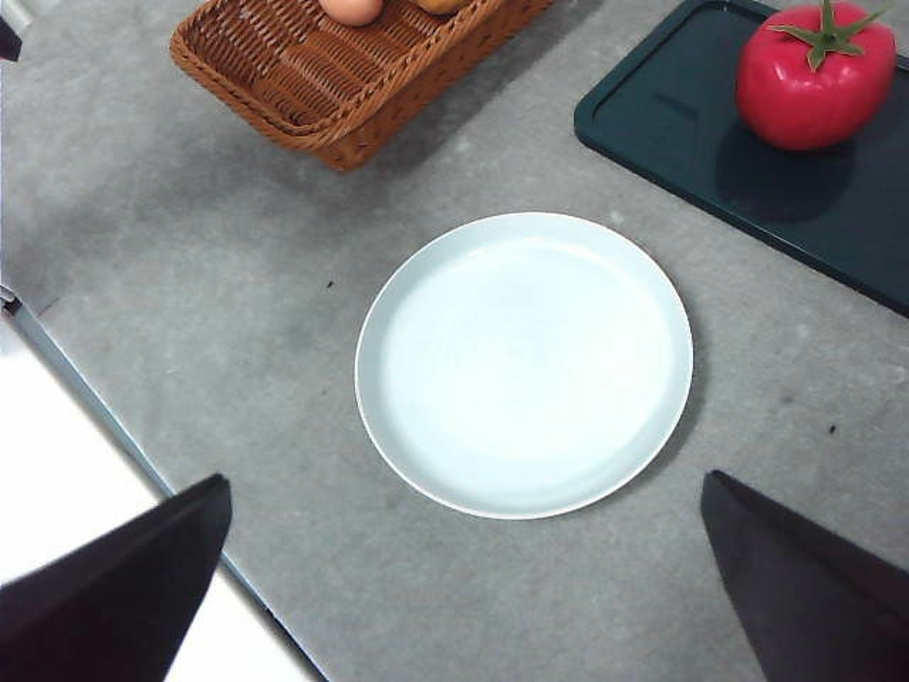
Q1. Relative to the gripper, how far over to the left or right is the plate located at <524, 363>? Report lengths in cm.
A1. right by 3 centimeters

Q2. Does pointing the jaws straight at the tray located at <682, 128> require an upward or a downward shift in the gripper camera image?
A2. up

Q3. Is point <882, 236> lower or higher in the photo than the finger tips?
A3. higher

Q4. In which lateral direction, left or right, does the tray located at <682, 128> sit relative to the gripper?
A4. right

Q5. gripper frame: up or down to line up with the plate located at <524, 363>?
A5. down

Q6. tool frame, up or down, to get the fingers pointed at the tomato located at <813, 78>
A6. up

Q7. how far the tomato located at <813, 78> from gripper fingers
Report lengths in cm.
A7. about 33 centimeters

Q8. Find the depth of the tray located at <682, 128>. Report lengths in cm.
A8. about 42 centimeters

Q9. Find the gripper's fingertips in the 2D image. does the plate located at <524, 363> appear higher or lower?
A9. higher

